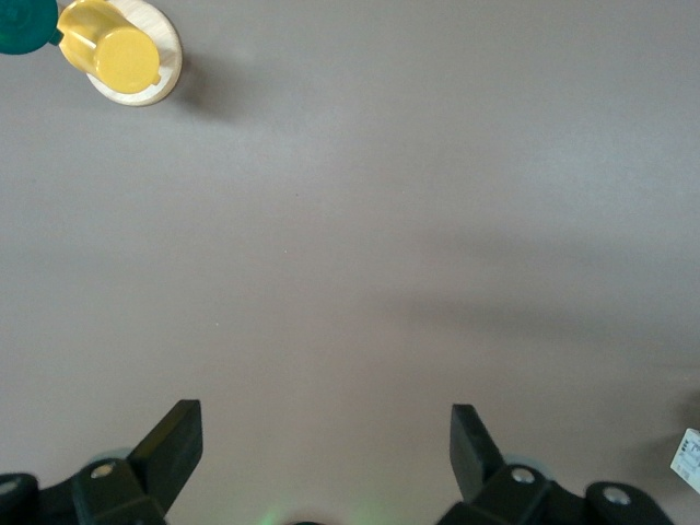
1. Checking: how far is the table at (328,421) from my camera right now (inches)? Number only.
25.6
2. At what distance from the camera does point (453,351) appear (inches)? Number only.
24.5
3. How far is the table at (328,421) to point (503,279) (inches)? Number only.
13.3
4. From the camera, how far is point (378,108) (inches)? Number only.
22.0
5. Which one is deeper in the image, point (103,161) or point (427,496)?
point (427,496)
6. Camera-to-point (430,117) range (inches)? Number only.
22.0
